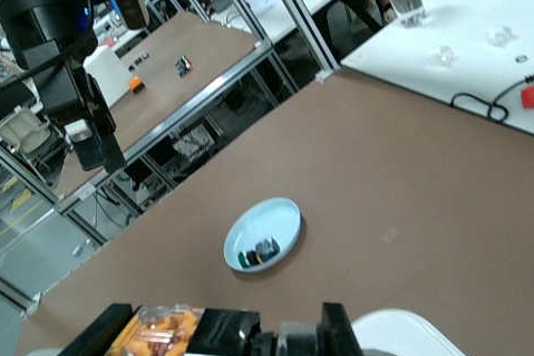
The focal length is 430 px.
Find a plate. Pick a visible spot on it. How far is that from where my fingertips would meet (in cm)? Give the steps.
Where the fingertips would meet: pixel (228, 322), depth ≈ 16.4 cm
Plate: pixel (274, 218), depth ≈ 92.0 cm
Ahead = object depth - fingertip depth = 92.0 - 16.4 = 75.6 cm
Right of the fingertips ≈ 4.9 cm
Down from the fingertips ≈ 5.4 cm
Straight-line distance = √(ahead² + right² + down²) = √(75.6² + 4.9² + 5.4²) = 76.0 cm
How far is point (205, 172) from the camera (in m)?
1.28
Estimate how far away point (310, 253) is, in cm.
79.5
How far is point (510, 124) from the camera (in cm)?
75.5
